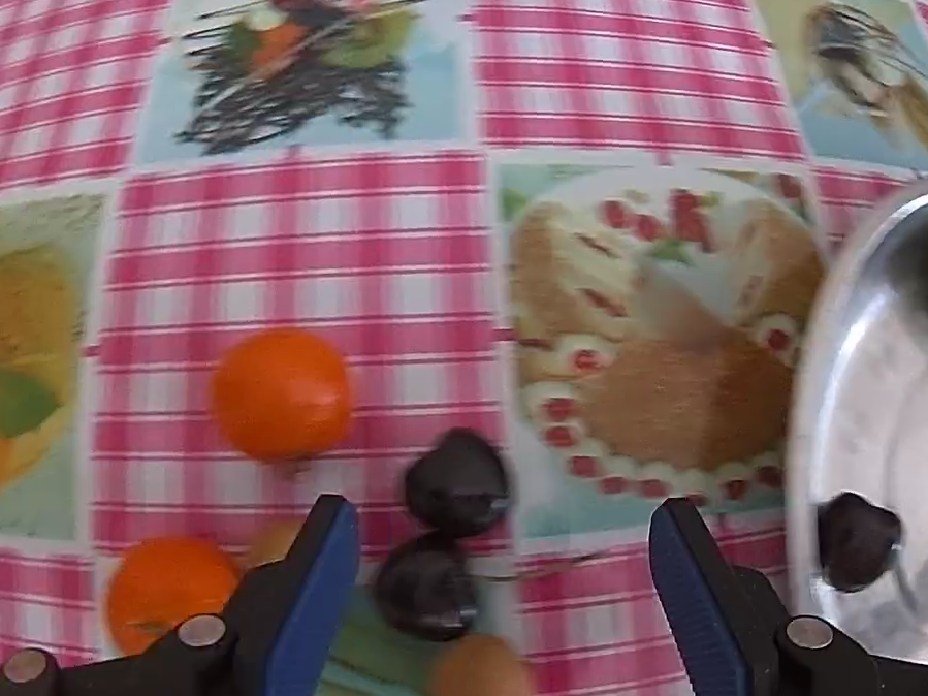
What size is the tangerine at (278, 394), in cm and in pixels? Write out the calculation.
True size: about 3.1 cm
Edges: (271, 330), (287, 459)
Size in pixels = sqrt((287 - 271)^2 + (459 - 330)^2) = 130 px
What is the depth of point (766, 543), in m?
0.170
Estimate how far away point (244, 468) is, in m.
0.161
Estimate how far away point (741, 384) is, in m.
0.184
